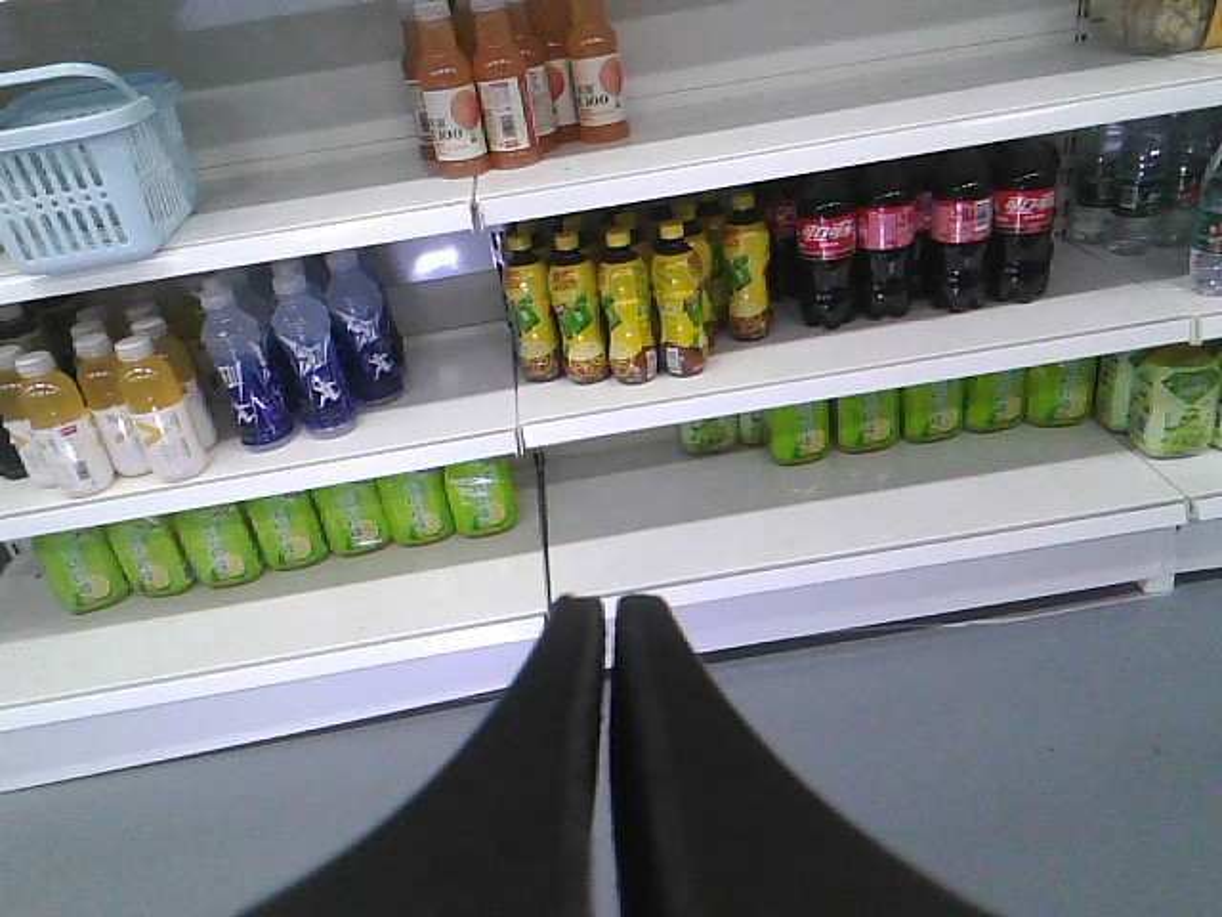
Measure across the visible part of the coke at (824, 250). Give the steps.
Physical span ≈ 7.4 cm
Edges: (799, 251), (854, 249)
Span in the image = √((854 - 799)² + (251 - 249)²) = 55 px
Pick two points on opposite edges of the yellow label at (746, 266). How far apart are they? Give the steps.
Physical span ≈ 12.8 cm
Edges: (746, 226), (746, 318)
Span in the image = 318 - 226 = 92 px
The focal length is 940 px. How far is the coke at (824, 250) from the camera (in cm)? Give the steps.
Distance = focal length · physical span / span in the image = 940 · 7.4 / 55 = 126.5 cm
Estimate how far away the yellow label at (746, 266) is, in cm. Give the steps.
Distance = focal length · physical span / span in the image = 940 · 12.8 / 92 = 130.8 cm
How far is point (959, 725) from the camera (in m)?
1.222
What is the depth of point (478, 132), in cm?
115.2
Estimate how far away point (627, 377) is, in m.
1.264
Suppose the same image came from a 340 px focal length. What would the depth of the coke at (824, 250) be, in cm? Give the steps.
Distance = focal length · physical span / span in the image = 340 · 7.4 / 55 = 45.7 cm
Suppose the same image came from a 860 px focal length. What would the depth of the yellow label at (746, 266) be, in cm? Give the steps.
Distance = focal length · physical span / span in the image = 860 · 12.8 / 92 = 119.7 cm
